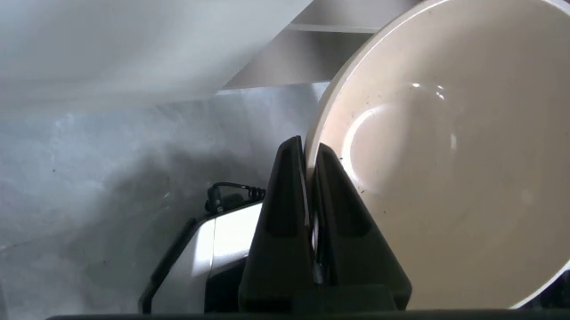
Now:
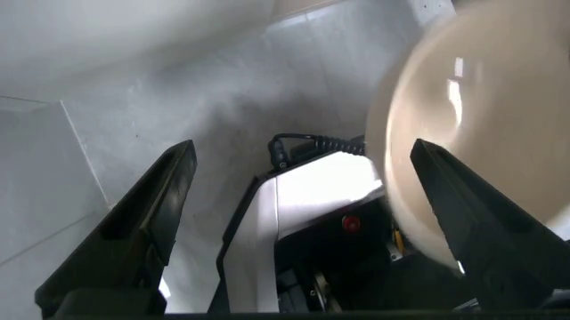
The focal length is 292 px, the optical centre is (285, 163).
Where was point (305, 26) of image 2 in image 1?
[238, 97]
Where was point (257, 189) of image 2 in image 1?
[197, 230]
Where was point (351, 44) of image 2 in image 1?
[272, 118]
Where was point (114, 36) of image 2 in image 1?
[100, 78]
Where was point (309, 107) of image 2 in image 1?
[234, 163]
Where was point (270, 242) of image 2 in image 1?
[202, 279]
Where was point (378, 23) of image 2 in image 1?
[294, 106]
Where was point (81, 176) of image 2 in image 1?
out of view
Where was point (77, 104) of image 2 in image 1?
out of view
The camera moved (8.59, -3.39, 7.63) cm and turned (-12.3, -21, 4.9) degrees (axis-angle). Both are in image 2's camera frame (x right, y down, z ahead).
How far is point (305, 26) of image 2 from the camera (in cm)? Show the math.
Match in image 1: (238, 97)
Lens distortion: small
Corrected for the turn = (238, 97) rotated by (12.3, 21, -4.9) degrees = (338, 25)
Disparity in x = 338 - 305 = 33 px
Pixels from centre = 338 - 285 = 53 px
Depth = (focal length * move right - pixels from centre * move ahead) / disparity = (292 * 8.59 - 53 * 7.63) / 33 = (2508.28 - 404.39) / 33 = 2103.89 / 33 = 63.8 cm
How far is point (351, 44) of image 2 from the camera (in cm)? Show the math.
Match in image 1: (272, 118)
Lens distortion: small
Corrected for the turn = (272, 118) rotated by (12.3, 21, -4.9) degrees = (378, 42)
Disparity in x = 378 - 351 = 27 px
Pixels from centre = 378 - 285 = 93 px
Depth = (focal length * move right - pixels from centre * move ahead) / disparity = (292 * 8.59 - 93 * 7.63) / 27 = (2508.28 - 709.59) / 27 = 1798.69 / 27 = 66.6 cm
